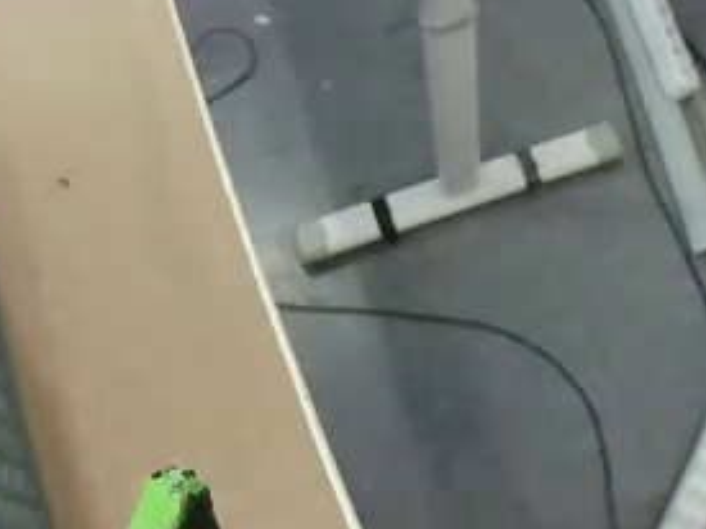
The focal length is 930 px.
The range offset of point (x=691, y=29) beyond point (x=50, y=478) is 106 cm.
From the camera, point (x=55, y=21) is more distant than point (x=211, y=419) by 9 cm.
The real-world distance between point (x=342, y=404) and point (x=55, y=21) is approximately 90 cm.
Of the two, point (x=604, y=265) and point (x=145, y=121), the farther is point (x=604, y=265).
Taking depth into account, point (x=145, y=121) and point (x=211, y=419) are 15 cm apart.
